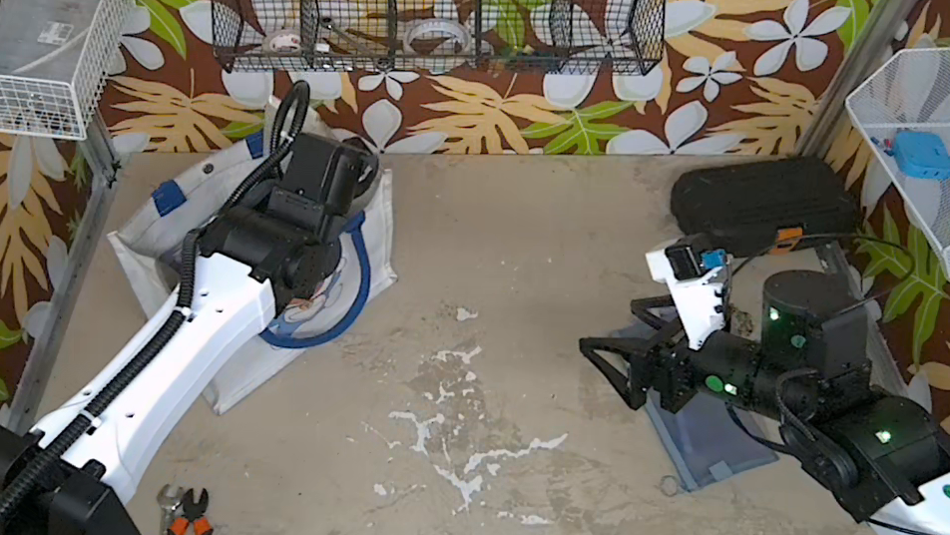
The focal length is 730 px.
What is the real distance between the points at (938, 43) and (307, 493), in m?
1.00
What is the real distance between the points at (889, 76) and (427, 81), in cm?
67.0
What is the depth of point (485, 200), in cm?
118.2
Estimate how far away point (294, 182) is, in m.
0.61
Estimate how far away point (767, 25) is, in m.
1.08
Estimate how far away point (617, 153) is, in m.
1.27
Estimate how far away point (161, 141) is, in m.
1.25
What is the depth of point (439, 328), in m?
1.03
